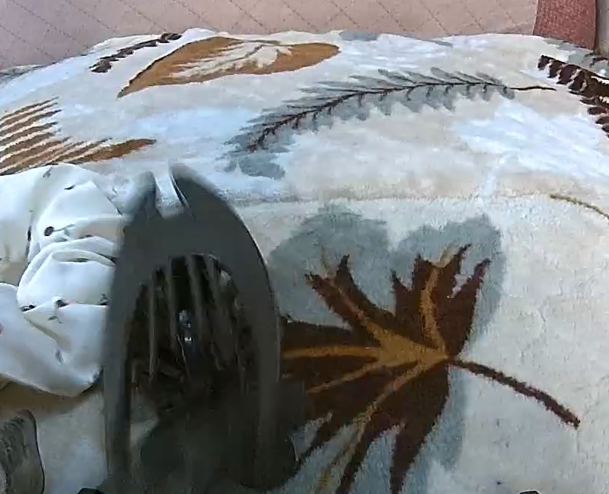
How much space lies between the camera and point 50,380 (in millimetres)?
109

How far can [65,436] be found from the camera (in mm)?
106

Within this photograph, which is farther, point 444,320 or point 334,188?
point 334,188

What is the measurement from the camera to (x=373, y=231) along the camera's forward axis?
6.76 inches

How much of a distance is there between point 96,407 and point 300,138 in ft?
0.52

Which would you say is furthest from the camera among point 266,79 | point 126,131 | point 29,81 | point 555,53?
point 555,53

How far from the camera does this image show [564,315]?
0.14m

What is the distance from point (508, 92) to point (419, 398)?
25.9 centimetres

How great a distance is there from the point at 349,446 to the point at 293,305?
51mm

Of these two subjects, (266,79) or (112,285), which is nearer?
(112,285)

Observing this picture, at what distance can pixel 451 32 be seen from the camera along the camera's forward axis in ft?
1.48

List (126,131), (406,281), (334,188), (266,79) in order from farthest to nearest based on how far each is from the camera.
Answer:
(266,79)
(126,131)
(334,188)
(406,281)

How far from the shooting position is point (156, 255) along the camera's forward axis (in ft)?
0.41

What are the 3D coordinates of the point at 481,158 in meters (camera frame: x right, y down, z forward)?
(0.085, -0.047, 0.214)

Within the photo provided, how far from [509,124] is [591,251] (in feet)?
0.37

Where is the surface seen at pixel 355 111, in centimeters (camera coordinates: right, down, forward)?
(2.7, -7.6, 25.0)

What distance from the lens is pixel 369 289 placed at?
0.15 m

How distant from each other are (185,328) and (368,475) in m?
0.06

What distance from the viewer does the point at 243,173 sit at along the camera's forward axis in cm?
20.0

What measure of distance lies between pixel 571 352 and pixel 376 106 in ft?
0.58

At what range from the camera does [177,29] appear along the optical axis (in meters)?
0.45

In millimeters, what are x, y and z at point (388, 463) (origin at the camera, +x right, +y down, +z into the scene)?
(21, 53, 104)

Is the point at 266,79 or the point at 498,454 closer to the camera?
the point at 498,454
